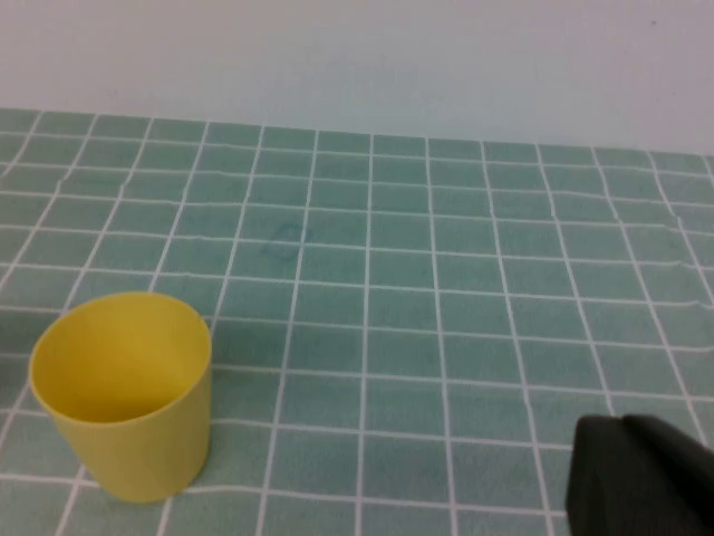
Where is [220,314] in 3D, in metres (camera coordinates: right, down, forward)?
(-0.084, 0.025, 0.442)

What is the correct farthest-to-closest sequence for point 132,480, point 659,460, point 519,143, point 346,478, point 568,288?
point 519,143 → point 568,288 → point 346,478 → point 132,480 → point 659,460

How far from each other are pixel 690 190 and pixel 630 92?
9.8 centimetres

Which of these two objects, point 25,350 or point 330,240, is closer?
point 25,350

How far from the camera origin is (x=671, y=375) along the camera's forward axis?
1.401 ft

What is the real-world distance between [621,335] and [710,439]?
3.30 inches

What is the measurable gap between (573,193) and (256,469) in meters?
0.358

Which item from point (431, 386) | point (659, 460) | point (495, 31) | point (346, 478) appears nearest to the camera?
point (659, 460)

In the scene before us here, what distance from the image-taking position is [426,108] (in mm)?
598

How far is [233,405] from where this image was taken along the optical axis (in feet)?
1.275

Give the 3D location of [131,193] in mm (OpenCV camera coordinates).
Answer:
(-170, -64, 532)

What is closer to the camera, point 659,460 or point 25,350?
point 659,460

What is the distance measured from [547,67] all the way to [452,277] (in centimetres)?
21.6

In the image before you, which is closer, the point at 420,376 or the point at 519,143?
the point at 420,376

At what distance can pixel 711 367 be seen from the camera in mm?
434

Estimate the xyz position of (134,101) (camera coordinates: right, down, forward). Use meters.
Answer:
(-0.190, -0.155, 0.603)

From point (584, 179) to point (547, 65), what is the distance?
101 millimetres

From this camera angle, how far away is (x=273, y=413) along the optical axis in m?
0.386

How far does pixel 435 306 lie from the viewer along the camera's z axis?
1.509 ft

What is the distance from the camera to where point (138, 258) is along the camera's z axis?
1.566 feet

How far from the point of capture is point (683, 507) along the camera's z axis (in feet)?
0.272

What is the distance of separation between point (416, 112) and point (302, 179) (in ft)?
0.412

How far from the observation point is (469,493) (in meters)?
0.358
